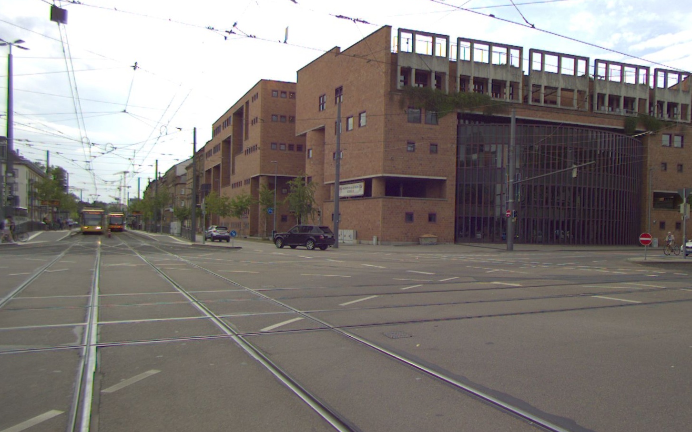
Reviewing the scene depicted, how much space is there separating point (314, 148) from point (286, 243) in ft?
81.7

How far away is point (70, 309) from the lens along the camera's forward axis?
8.28 meters

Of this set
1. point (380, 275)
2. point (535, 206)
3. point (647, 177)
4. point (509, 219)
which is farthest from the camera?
point (647, 177)

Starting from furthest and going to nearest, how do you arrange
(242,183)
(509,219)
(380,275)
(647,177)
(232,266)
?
1. (242,183)
2. (647,177)
3. (509,219)
4. (232,266)
5. (380,275)

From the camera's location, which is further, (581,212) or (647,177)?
(647,177)

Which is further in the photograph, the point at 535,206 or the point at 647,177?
the point at 647,177

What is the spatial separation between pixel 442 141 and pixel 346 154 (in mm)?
10474

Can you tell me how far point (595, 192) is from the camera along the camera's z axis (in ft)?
155

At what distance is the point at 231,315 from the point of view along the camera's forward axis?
7.98 metres

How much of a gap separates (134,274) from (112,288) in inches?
118

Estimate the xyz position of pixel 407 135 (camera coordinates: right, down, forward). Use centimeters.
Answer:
(600, -749, 4558)

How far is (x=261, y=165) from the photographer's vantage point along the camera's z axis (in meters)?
67.0

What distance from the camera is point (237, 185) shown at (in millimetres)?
77273

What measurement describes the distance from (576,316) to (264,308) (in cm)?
556

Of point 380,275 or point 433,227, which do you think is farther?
point 433,227

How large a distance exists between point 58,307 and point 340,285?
6105 mm

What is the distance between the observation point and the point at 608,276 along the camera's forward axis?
1488cm

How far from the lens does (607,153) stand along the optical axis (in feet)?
158

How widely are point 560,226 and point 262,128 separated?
41.3 meters

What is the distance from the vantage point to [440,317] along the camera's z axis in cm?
789

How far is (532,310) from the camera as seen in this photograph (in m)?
8.66

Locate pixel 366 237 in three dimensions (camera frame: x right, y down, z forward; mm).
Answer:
(2094, 2074, 46624)

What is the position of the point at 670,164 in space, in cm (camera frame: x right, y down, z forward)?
(3846, -588, 5309)
